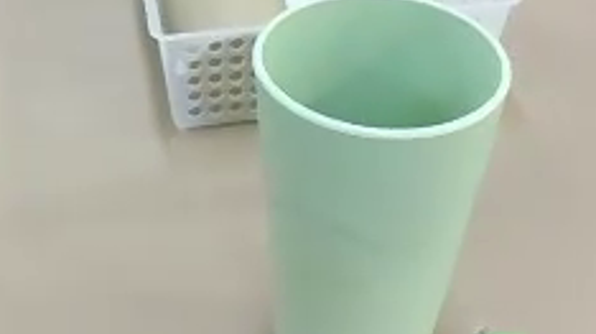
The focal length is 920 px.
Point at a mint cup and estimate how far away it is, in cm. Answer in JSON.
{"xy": [375, 195], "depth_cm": 28.9}
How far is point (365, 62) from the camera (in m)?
0.35
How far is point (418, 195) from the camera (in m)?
0.29
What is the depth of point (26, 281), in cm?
44.0
